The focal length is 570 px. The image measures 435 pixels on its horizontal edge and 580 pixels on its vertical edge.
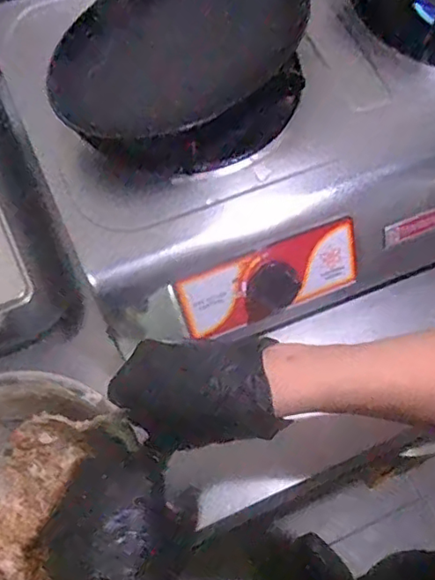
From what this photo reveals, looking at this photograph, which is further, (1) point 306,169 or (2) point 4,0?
(2) point 4,0

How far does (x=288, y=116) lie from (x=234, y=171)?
85 mm

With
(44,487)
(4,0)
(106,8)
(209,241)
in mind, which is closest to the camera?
(44,487)

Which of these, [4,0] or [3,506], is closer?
[3,506]

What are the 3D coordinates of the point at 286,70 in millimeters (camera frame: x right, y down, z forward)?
(68, -198, 588)

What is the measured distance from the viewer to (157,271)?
49.2cm

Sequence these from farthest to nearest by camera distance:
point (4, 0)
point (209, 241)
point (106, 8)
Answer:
point (4, 0), point (106, 8), point (209, 241)

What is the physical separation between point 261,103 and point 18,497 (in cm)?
40.6

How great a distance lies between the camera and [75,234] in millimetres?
502

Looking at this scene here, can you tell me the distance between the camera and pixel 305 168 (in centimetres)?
52.7

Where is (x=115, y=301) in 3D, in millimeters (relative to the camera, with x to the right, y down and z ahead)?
(-84, 14, 491)

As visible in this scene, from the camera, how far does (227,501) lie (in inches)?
19.28

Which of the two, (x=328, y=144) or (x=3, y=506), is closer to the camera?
(x=3, y=506)

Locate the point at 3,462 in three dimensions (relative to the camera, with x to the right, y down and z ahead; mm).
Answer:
(-189, 154, 497)

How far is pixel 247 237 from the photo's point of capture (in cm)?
51.4

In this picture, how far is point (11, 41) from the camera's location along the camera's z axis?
60.4 cm

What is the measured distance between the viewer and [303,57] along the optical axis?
59.1 centimetres

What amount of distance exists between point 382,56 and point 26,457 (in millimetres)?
492

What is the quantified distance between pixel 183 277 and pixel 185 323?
0.136 feet

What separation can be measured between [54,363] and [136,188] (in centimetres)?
18.6

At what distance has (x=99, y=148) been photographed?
1.754 ft

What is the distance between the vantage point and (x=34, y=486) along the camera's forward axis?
1.516 ft

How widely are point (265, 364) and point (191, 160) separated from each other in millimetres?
247
